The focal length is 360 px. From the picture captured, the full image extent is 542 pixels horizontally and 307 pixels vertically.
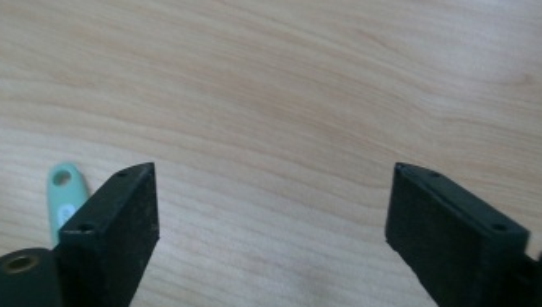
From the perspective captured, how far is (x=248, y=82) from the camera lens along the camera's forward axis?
7.47 inches

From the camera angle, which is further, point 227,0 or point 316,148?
point 227,0

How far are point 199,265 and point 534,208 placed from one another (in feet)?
0.504

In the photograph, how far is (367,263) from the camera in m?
0.150

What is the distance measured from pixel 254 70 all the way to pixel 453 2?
5.58 inches

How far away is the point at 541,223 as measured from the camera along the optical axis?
167mm

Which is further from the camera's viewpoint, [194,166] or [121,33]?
[121,33]

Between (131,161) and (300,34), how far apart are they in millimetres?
121

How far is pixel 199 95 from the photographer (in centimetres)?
18.3

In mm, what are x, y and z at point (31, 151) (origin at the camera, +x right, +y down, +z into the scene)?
(-113, -1, 159)

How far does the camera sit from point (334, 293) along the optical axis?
143 mm

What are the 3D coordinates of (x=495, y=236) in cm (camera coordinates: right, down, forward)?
(4.1, 1.5, 6.8)

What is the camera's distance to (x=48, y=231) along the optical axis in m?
0.142

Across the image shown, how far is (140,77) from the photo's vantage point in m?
0.185

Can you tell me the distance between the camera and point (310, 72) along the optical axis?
0.646 feet

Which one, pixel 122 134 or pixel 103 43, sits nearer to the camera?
pixel 122 134

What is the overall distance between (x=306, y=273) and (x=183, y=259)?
2.01 inches
